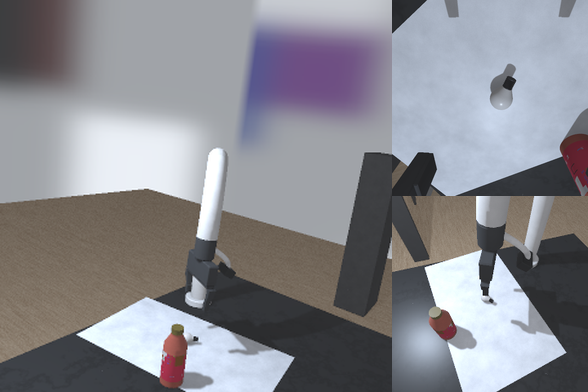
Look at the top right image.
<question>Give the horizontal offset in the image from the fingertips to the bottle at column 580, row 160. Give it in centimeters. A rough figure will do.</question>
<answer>right: 11</answer>
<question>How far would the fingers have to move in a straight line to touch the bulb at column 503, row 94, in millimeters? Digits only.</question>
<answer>104</answer>
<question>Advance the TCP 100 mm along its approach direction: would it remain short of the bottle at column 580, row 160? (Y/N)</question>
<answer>N</answer>
